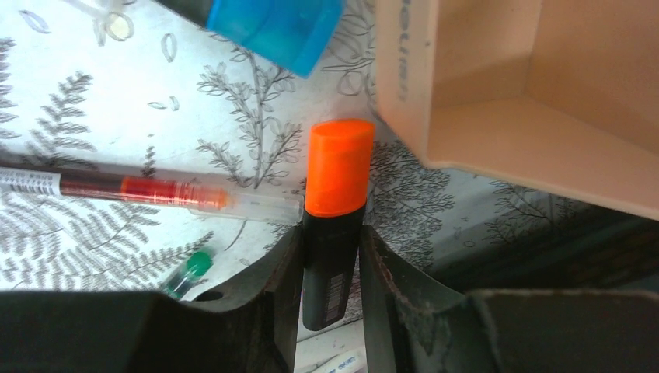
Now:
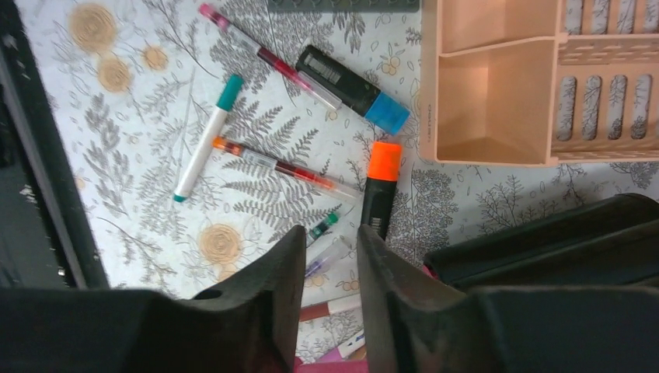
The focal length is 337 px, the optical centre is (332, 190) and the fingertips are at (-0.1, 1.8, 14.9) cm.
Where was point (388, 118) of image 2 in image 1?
[284, 26]
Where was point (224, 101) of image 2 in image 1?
out of view
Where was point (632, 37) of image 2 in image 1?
out of view
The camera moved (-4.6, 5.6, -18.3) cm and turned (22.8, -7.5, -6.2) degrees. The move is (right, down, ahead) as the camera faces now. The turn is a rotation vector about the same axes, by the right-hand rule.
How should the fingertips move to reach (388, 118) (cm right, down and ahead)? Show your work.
Same point in image 1: (284, 26)
Lens distortion: small
Corrected for the turn = (284, 26) rotated by (-22.8, 7.5, 6.2) degrees = (341, 171)
Shift in y = 171 − 118 = 53 px
Pixels from centre = 171 − 190 = -19 px
Depth = (focal length × move down − pixels from centre × move ahead) ÷ shift = (337 × 5.6 − (-19) × (-18.3)) ÷ 53 = (1887.2 − 347.7) ÷ 53 = 1539.5 ÷ 53 = 29.0 cm
Right of the camera = (x − centre x) × depth ÷ focal length = (388 − 332) × 29.0 ÷ 337 = 4.8 cm
Down from the camera = (y − centre y) × depth ÷ focal length = (118 − 190) × 29.0 ÷ 337 = -6.2 cm
From the fingertips = (right, down, depth) − fingertips = (4.8, -6.2, 29.0) − (-0.1, 1.8, 14.9) = (4.9, -8.0, 14.1) cm
Between the fingers? no
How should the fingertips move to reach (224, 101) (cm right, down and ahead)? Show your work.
Same point in image 1: out of view, so can't triangulate
Depth by eye ≈ 28.9 cm
Right of the camera ≈ -9.4 cm
Down from the camera ≈ -7.7 cm
From the fingertips = (right, down, depth) − fingertips = (-9.4, -7.7, 28.9) − (-0.1, 1.8, 14.9) = (-9.3, -9.5, 14.0) cm
Between the fingers? no
